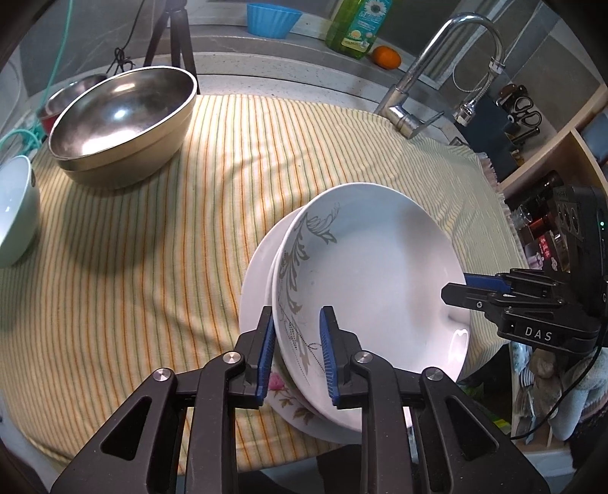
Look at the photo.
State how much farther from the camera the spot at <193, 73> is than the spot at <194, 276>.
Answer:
About 9.4 cm.
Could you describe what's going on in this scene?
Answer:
Black gripper jaws reach over a surface covered with a striped cloth, where white dishes with floral decoration are stacked. Metal bowls sit toward the upper left, and a chrome faucet stands near the back with a green bottle and a small orange fruit-like object nearby. Another gripper, marked DAS, comes in from the right side.
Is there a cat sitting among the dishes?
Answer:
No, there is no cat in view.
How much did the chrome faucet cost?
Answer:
I can't tell the faucet's price from the photo.
